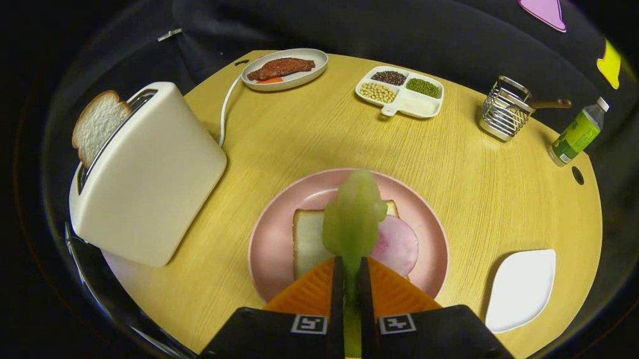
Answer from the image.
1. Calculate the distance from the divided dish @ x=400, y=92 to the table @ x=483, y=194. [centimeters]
around 24.4 centimeters
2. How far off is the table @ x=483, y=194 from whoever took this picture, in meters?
around 0.222 meters
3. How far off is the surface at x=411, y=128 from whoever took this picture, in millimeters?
around 299 millimeters
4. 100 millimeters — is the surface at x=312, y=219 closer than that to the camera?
no
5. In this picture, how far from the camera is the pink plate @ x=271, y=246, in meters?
around 0.204 meters
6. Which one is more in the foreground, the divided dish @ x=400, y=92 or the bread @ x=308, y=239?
the bread
